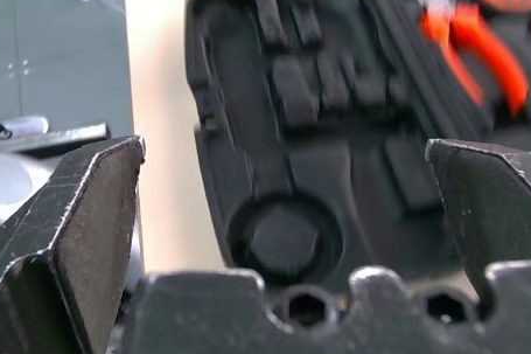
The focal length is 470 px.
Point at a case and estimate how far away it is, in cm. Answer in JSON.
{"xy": [322, 88], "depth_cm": 29.5}
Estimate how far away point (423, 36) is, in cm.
31.8
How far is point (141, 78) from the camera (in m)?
0.330
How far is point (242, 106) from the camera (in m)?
0.304
